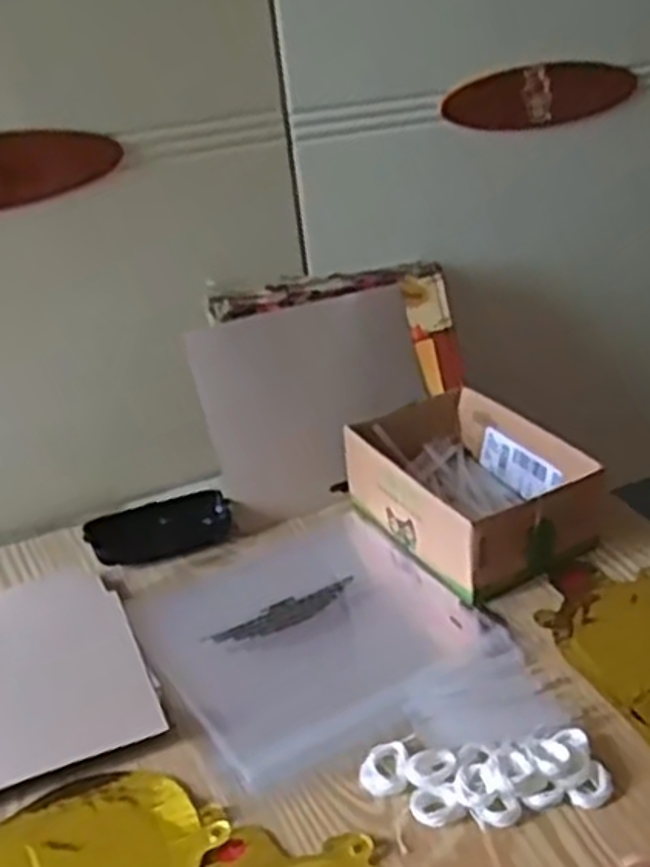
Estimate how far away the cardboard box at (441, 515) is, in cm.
76.8
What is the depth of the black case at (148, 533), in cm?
77.9
